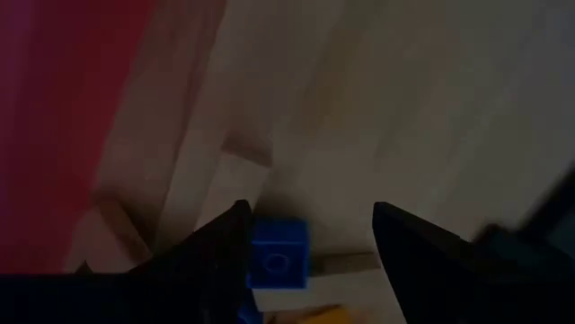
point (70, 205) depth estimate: 16.1 centimeters
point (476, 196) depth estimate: 16.7 centimeters
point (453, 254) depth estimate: 6.6 centimeters
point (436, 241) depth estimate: 7.2 centimeters
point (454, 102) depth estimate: 14.4 centimeters
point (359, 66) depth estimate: 13.6 centimeters
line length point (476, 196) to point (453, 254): 12.3 centimeters
